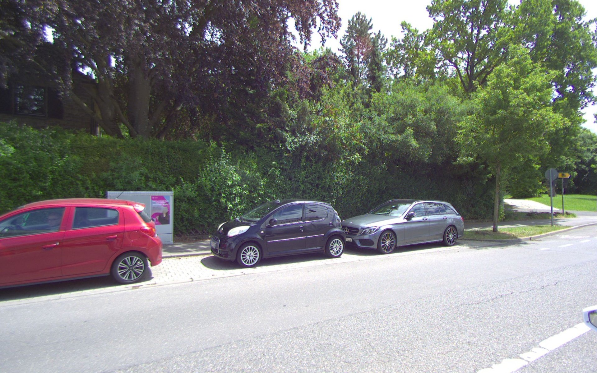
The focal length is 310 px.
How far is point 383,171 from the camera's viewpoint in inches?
579

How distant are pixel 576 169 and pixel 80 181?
3981 inches

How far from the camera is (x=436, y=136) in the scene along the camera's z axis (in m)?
14.5

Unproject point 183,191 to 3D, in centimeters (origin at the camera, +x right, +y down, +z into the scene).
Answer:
(-368, 8, 961)

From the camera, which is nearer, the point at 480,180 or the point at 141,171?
the point at 141,171

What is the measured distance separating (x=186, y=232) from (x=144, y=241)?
4.52 metres

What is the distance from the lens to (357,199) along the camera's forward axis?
13.6 meters

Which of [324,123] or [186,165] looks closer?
[186,165]

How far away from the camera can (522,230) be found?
12.4m

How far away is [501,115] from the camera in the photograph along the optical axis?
39.6 feet

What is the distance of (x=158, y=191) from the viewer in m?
9.09

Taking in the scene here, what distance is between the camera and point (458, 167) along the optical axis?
14918 millimetres

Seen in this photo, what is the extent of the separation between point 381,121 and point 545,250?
24.7 feet

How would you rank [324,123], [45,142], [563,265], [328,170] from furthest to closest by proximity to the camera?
[328,170] > [324,123] > [45,142] > [563,265]

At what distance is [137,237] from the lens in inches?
221

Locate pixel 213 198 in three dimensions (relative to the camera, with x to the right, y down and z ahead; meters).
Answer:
(-2.98, 0.33, 10.48)

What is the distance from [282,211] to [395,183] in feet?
25.8

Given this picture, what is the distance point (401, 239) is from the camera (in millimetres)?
9065

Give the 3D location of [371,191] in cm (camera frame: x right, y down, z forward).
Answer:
(321, 11, 1396)

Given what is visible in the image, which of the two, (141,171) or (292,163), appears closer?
(141,171)

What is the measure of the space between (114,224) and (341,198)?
9192 mm

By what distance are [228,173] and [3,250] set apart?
21.5 ft

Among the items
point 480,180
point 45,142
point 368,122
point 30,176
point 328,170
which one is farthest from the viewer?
point 480,180
